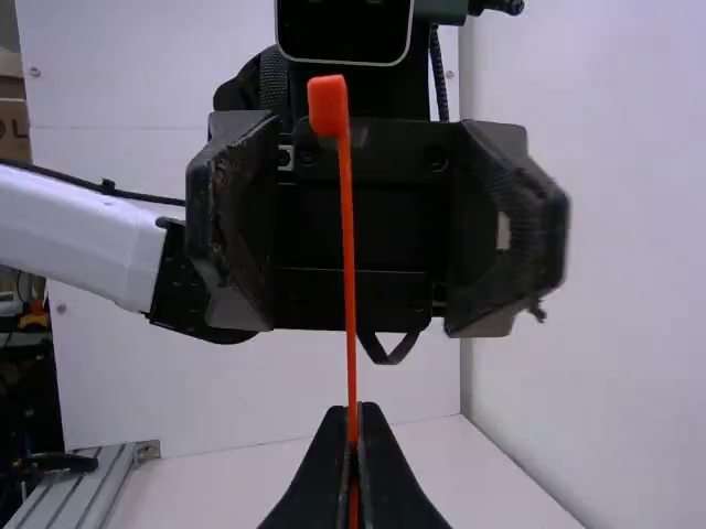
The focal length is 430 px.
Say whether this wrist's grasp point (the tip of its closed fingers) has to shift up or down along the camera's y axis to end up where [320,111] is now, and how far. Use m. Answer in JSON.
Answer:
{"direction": "up", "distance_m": 0.063}

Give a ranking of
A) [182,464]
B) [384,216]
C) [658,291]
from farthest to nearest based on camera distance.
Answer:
[182,464]
[658,291]
[384,216]

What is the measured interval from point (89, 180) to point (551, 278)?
0.825m

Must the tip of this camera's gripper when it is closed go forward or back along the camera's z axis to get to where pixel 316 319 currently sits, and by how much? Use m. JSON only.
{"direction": "forward", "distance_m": 0.056}

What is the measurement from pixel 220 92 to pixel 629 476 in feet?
2.131

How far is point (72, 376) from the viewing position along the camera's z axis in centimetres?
75.6

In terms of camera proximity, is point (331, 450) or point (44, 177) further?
point (44, 177)

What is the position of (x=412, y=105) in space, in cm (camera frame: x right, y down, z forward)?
(2.2, -6.4, 16.8)

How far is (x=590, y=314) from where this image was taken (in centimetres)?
61.0

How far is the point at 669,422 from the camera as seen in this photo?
501 mm

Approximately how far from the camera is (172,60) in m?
0.745

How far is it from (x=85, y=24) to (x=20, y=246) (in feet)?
2.193

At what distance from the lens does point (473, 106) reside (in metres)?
0.895

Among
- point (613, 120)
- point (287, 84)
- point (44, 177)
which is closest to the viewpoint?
point (287, 84)

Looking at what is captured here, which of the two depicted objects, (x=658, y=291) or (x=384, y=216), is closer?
(x=384, y=216)

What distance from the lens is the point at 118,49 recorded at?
2.378ft

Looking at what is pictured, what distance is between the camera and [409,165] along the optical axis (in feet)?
0.465

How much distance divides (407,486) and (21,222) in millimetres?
266

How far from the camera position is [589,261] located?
610 mm

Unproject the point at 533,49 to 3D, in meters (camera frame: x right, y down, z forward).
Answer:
(0.296, -0.365, 0.708)

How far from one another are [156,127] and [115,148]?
7.7cm

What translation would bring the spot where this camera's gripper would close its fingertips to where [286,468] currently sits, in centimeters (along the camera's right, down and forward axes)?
(-12.1, 31.7, 66.4)

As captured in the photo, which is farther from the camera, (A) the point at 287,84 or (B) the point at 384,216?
(A) the point at 287,84

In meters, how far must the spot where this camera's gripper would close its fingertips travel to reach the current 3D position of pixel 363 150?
0.087

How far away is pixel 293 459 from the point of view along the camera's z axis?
78.6 cm

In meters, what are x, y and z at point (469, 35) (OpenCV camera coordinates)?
(0.235, -0.478, 0.878)

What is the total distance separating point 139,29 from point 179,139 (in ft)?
0.625
